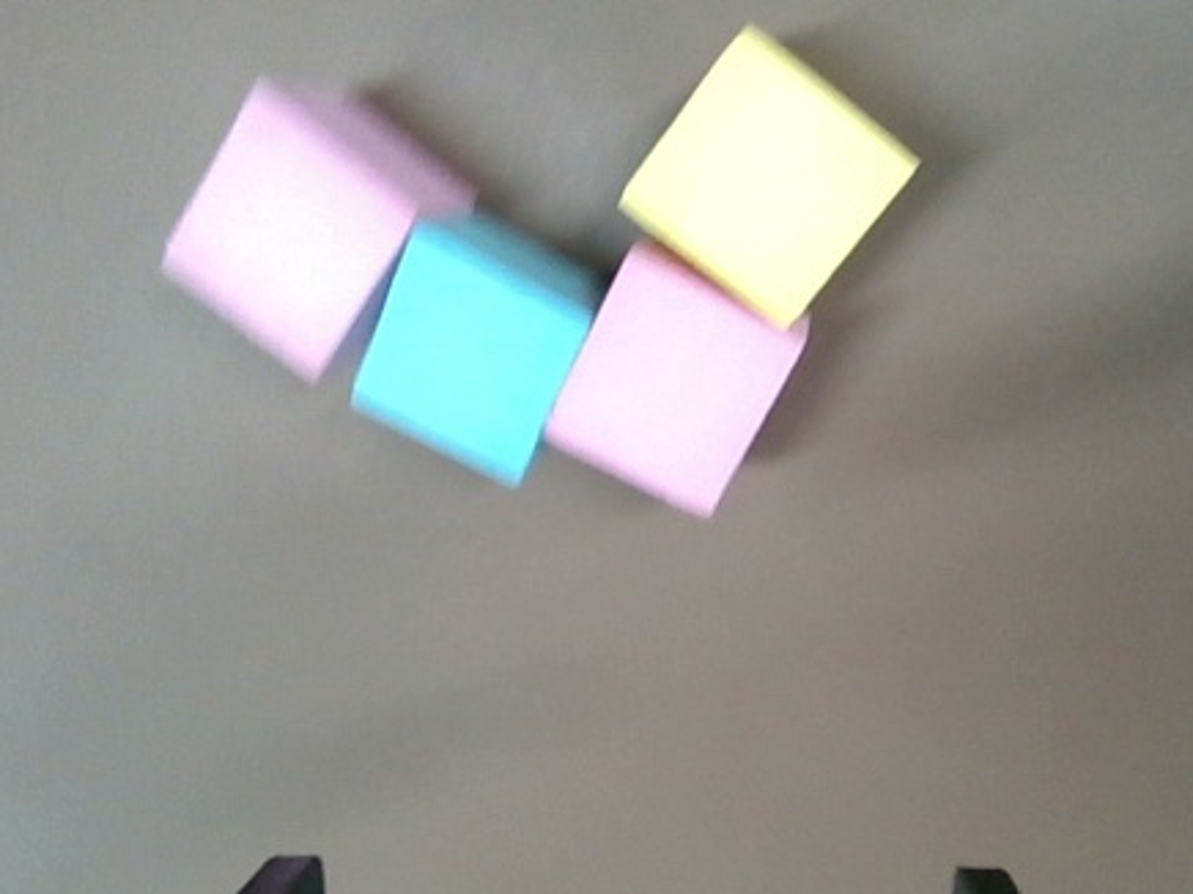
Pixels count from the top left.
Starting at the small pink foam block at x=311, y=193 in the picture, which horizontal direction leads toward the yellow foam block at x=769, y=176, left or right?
right
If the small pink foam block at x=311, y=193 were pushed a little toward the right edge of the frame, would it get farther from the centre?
no
